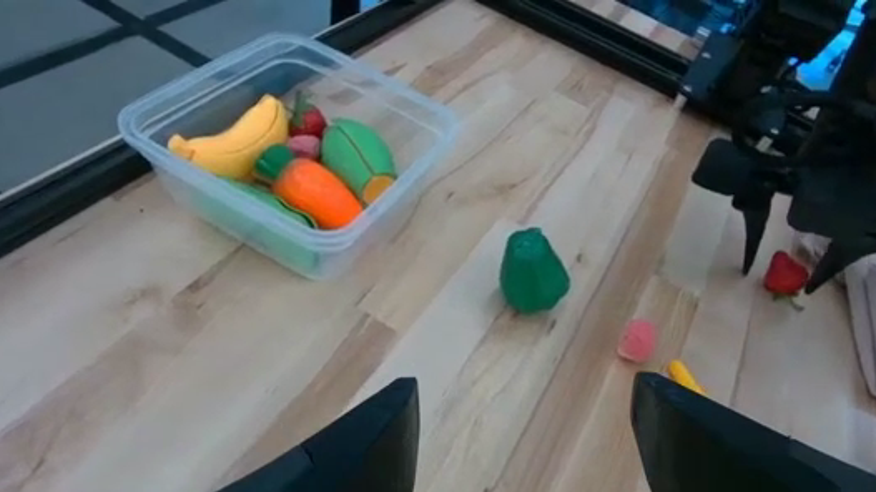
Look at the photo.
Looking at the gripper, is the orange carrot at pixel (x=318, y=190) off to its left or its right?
For the orange carrot at pixel (x=318, y=190), it's left.
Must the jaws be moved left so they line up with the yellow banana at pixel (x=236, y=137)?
Yes.
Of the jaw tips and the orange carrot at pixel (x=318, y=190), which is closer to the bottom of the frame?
The jaw tips are nearer the bottom of the frame than the orange carrot at pixel (x=318, y=190).
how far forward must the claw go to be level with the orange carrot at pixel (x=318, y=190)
27.8 centimeters or so.
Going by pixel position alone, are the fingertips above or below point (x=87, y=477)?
The fingertips appear above point (x=87, y=477) in the picture.
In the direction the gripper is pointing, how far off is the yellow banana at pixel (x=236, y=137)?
Approximately 30.3 centimeters.
